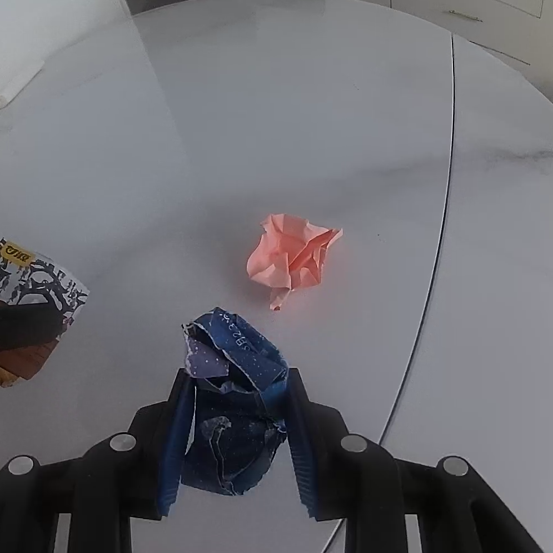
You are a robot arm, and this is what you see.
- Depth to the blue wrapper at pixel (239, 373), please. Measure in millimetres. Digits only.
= 94
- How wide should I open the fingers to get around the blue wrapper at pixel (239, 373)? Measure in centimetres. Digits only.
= 2.5
